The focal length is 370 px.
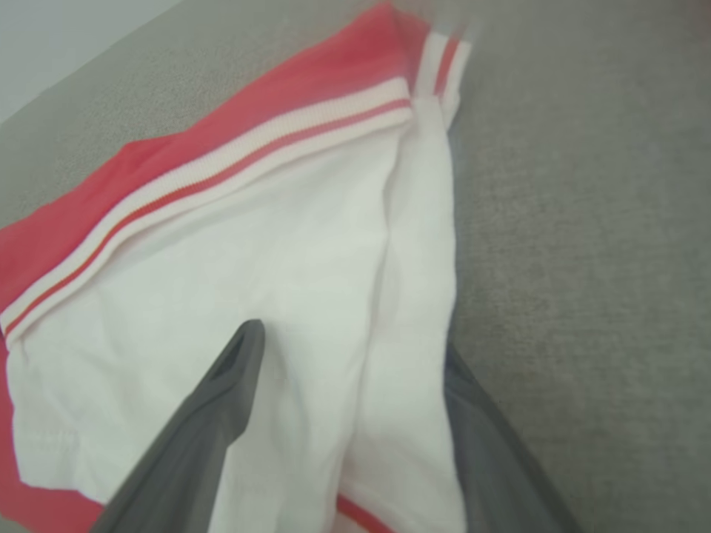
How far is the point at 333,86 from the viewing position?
0.355ft

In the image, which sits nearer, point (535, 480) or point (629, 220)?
point (535, 480)

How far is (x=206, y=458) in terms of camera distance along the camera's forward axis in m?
0.065

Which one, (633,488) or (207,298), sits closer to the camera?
(633,488)

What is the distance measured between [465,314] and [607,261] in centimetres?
3.2

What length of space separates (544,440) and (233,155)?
0.107 meters

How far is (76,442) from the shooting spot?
0.103m

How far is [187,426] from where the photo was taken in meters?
0.066

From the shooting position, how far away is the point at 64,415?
108 mm

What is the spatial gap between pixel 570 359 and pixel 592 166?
0.049 metres

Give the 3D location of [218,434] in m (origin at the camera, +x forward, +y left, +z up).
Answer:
(0.070, 0.028, -0.034)

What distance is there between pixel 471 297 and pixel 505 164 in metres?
0.039

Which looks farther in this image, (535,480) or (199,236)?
(199,236)

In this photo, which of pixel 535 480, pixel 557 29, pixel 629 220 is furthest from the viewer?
pixel 557 29

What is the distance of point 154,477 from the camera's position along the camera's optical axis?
5.6 centimetres

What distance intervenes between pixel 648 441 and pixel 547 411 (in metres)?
0.017

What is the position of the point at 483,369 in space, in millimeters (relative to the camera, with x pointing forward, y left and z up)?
(85, -29, -24)

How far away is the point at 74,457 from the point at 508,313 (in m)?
0.132

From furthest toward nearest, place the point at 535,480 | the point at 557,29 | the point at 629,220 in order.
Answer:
the point at 557,29 → the point at 629,220 → the point at 535,480

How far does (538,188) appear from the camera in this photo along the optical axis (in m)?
0.098

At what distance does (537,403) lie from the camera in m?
0.078

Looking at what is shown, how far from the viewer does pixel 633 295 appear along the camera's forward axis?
80 mm

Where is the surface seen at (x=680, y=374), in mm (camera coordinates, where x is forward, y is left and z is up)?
(71, -63, -21)
